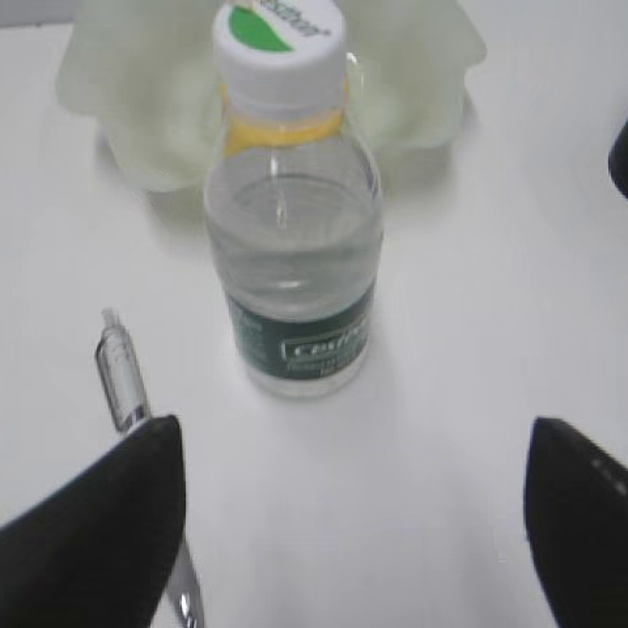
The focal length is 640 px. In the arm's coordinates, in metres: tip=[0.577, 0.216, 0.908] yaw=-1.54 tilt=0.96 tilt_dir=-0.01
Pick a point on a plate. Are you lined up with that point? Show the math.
Plate: pixel (444, 79)
Going straight down, the gripper lands at: (324, 595)
Error right in the picture ≈ 0.058 m
Error up in the picture ≈ 0.245 m
Picture right, in the arm's axes = (cos(yaw), sin(yaw)) = (cos(-1.54), sin(-1.54)) = (0.031, -1.000)
Picture up, in the arm's axes = (-sin(yaw), cos(yaw)) = (1.000, 0.031)
Move = error right · picture right + error up · picture up = 0.058 · (0.031, -1.000) + 0.245 · (1.000, 0.031) = (0.247, -0.050) m
Goal = tip + move = (0.577, 0.216) + (0.247, -0.050) = (0.824, 0.166) m
Distance to move = √(0.247² + (-0.050)²) = 0.252 m
Lined up (within 0.02 m)? 0.252 ≥ 0.02, so no
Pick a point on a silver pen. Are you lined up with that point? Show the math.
Silver pen: pixel (123, 380)
Going straight down, the gripper lands at: (324, 595)
Error right in the picture ≈ -0.087 m
Error up in the picture ≈ 0.082 m
Picture right, in the arm's axes = (cos(yaw), sin(yaw)) = (cos(-1.54), sin(-1.54)) = (0.031, -1.000)
Picture up, in the arm's axes = (-sin(yaw), cos(yaw)) = (1.000, 0.031)
Move = error right · picture right + error up · picture up = -0.087 · (0.031, -1.000) + 0.082 · (1.000, 0.031) = (0.079, 0.090) m
Goal = tip + move = (0.577, 0.216) + (0.079, 0.090) = (0.656, 0.306) m
Distance to move = √(0.079² + 0.090²) = 0.120 m
Lined up (within 0.02 m)? 0.120 ≥ 0.02, so no
